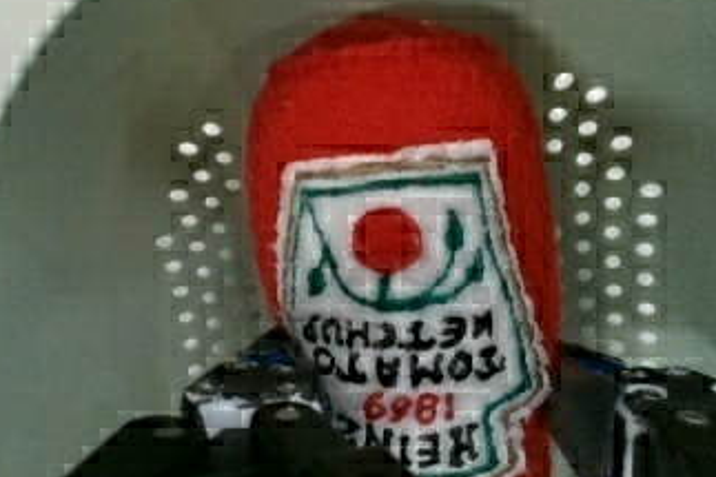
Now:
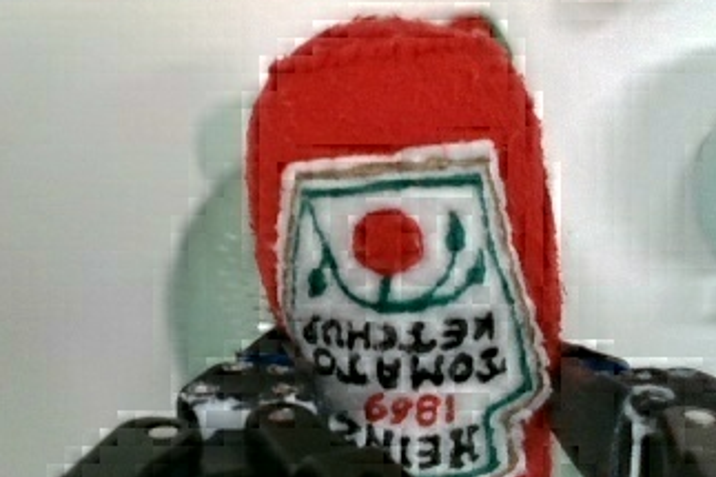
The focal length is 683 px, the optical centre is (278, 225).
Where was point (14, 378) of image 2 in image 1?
out of view
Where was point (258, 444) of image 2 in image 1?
on the gripper
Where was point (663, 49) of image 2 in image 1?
out of view
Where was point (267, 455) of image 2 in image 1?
on the gripper
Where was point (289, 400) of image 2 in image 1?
on the gripper
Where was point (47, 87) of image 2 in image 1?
out of view
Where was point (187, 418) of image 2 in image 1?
on the gripper
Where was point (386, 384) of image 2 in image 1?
moved
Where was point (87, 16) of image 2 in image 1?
out of view
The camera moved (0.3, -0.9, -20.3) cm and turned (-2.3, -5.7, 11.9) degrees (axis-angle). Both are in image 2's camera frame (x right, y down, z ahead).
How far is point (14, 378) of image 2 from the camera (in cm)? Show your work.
Match in image 1: out of view, so can't triangulate
Depth by eye ≈ 35.3 cm
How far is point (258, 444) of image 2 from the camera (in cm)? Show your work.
Match in image 1: it moves with the camera, so can't triangulate
Depth by eye ≈ 10.4 cm
